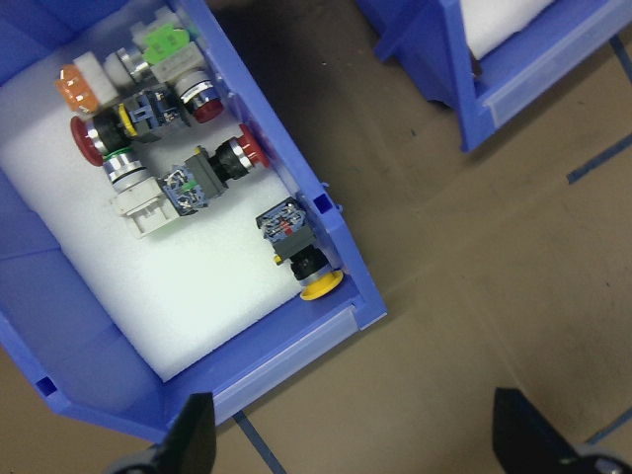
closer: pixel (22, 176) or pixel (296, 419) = pixel (22, 176)
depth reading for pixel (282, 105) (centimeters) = 39.4
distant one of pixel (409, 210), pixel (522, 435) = pixel (409, 210)
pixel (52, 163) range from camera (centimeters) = 35.3
